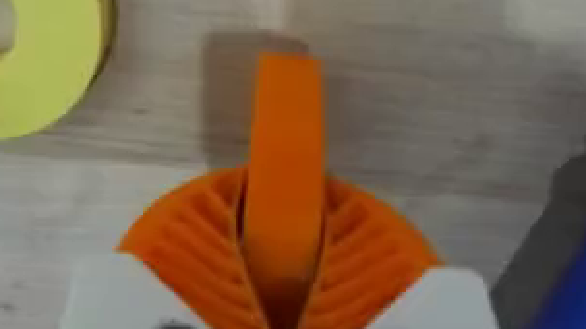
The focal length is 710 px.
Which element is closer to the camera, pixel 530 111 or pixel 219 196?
pixel 219 196

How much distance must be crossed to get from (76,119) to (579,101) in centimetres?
17.7

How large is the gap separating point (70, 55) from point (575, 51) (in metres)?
0.166

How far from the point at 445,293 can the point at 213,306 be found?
0.051 metres

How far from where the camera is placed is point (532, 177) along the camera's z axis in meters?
0.264

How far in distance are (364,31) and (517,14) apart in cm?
5.0

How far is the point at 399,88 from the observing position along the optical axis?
246 millimetres

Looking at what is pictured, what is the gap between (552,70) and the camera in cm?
24.3

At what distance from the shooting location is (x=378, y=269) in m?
0.167

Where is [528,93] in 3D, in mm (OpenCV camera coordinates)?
(81, -24, 247)

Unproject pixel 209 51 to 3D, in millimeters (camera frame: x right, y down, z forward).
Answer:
(-28, -39, 239)

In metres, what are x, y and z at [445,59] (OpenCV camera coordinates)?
(0.051, -0.036, 0.241)

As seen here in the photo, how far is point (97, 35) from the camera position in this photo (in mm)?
219

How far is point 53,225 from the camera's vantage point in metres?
0.275

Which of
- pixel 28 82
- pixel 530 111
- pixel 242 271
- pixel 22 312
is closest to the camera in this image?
pixel 242 271

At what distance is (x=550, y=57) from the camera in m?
0.241

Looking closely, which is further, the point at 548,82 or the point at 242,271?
the point at 548,82

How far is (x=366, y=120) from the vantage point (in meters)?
0.252

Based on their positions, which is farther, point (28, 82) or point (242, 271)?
point (28, 82)

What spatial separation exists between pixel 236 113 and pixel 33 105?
69 millimetres

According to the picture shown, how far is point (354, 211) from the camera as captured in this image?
17.8 cm

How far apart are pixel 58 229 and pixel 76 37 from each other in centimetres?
9.0

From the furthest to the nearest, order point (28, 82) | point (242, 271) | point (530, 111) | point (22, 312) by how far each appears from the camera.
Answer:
point (22, 312) → point (530, 111) → point (28, 82) → point (242, 271)
